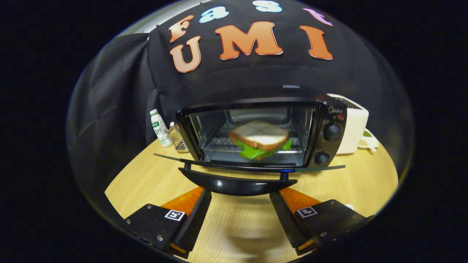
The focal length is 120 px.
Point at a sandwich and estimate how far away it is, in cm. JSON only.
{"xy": [259, 137], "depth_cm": 22.8}
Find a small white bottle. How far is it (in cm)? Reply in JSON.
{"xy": [158, 124], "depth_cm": 40.3}
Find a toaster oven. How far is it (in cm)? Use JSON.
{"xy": [309, 115], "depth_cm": 17.9}
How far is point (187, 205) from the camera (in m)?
0.087
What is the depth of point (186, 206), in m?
0.085
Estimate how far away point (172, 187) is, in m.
0.265
